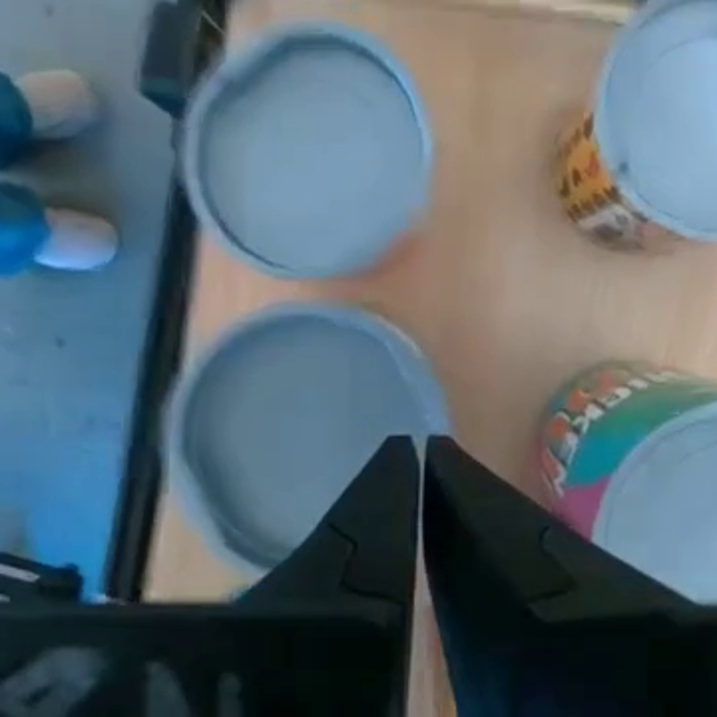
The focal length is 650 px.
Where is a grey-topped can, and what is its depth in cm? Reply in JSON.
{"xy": [305, 156], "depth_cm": 16.7}
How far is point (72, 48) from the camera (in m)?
1.167
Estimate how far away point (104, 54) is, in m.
1.162
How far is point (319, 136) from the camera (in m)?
0.166
